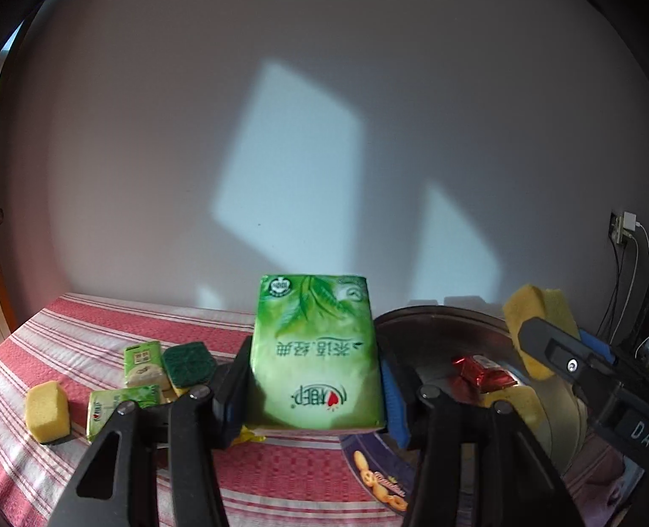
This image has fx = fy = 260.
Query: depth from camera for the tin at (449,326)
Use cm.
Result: 32.0 cm.
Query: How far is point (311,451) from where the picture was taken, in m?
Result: 0.179 m.
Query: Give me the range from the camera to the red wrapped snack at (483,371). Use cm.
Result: 23.1 cm.
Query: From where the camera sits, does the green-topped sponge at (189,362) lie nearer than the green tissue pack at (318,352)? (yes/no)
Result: No.
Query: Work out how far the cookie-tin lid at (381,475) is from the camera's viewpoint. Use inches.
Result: 5.0 in.
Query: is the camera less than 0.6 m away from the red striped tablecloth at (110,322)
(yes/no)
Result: Yes.
